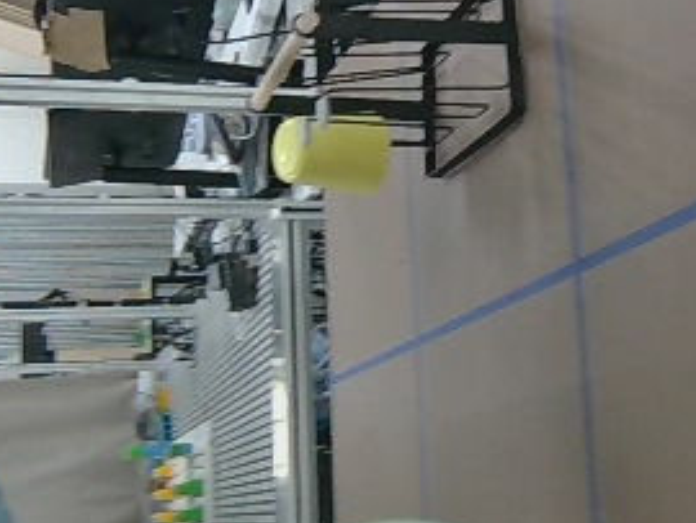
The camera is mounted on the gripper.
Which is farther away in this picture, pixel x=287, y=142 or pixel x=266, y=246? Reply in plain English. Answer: The farther one is pixel x=266, y=246.
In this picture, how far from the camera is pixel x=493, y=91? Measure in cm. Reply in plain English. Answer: 100.2cm.
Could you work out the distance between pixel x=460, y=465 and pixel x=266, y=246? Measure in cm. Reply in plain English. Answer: roughly 130.6cm
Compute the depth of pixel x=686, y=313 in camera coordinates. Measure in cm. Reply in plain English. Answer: About 69.1cm.
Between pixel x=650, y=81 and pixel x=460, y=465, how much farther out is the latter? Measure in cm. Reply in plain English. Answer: Depth difference is 36.8cm.
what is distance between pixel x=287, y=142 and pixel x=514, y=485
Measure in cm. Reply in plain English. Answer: Around 35.7cm.
